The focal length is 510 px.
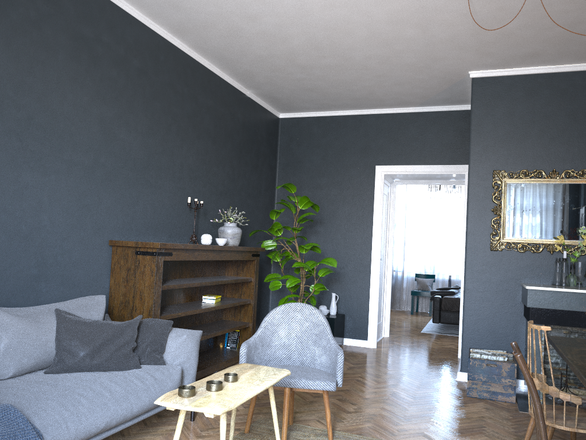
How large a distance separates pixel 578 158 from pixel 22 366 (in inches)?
185

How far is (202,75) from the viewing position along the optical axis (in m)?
5.03

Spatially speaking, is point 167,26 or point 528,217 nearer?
point 167,26

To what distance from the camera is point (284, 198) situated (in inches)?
270

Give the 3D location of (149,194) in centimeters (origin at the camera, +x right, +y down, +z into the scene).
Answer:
(-121, -28, 430)

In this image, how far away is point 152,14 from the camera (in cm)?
409

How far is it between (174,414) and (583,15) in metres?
4.10

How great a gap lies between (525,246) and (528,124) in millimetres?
1155

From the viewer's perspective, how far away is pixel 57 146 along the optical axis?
3.35m

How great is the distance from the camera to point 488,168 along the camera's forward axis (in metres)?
4.90

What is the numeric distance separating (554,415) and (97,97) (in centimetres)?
350

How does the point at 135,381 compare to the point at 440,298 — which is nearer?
the point at 135,381

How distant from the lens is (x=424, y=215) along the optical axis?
10601 millimetres

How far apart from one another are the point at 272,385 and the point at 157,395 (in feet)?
2.77

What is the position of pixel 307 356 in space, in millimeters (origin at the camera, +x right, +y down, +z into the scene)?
(93, 848, 3369)

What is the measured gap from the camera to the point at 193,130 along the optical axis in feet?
16.1

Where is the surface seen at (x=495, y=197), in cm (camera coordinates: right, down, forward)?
(193, -29, 482)

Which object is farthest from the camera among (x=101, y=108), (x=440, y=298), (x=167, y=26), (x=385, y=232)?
(x=440, y=298)

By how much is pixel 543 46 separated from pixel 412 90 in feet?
5.16

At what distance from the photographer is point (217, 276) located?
5328mm

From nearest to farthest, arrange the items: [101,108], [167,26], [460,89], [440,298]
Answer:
[101,108] < [167,26] < [460,89] < [440,298]

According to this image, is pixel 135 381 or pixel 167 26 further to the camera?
pixel 167 26

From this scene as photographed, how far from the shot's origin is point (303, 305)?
3.44 meters
